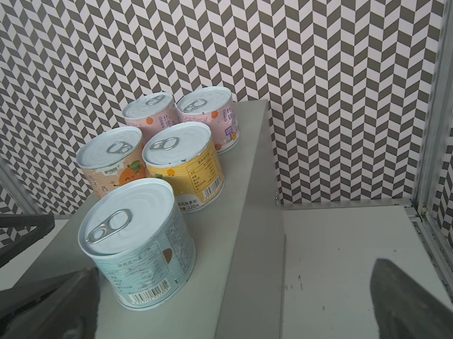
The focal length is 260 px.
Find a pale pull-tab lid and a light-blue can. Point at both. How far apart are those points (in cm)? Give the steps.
Pale pull-tab lid: at (102, 231), depth ≈ 19.8 cm
Light-blue can: at (133, 236), depth ≈ 18.7 cm
Offset across the image ≈ 2.8 cm
Depth offset = 19.8 - 18.7 = 1.1 cm
Straight-line distance = √(offset across the image² + depth offset²) = √(2.8² + 1.1²) = 3.0 cm
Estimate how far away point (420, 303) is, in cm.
6.9
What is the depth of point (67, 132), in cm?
74.4
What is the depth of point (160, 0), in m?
0.529
